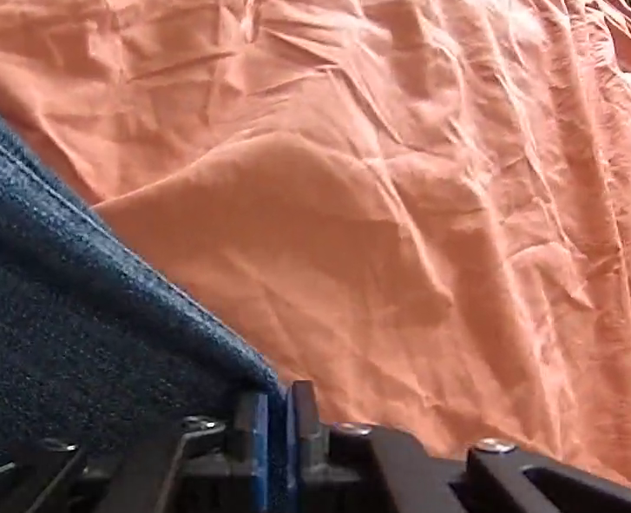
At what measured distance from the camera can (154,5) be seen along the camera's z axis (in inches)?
10.67

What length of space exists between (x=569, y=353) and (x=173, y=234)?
247 mm

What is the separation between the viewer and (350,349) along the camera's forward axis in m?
0.273

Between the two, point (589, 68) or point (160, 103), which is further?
point (589, 68)

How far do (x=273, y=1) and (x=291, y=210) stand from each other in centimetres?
13.2

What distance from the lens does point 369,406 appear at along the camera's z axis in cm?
26.7

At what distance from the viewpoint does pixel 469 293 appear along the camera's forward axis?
0.328 meters

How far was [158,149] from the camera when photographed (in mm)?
251

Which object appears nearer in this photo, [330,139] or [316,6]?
[330,139]

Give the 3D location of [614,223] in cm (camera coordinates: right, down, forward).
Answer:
(21.3, -2.2, 42.9)

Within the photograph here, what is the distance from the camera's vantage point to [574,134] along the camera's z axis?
0.466 meters

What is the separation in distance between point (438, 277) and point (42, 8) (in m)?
0.221

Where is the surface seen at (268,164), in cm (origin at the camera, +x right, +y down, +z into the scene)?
(-1.9, -3.7, 26.0)

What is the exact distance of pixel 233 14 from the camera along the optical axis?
0.297 meters

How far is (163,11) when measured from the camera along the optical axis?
0.897 feet

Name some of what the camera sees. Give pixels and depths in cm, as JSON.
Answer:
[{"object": "wrinkled orange sheet", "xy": [378, 93], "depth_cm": 34.3}]

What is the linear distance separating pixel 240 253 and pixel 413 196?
11.1 centimetres

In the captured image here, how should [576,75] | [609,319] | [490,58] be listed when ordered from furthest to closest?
[576,75] → [490,58] → [609,319]
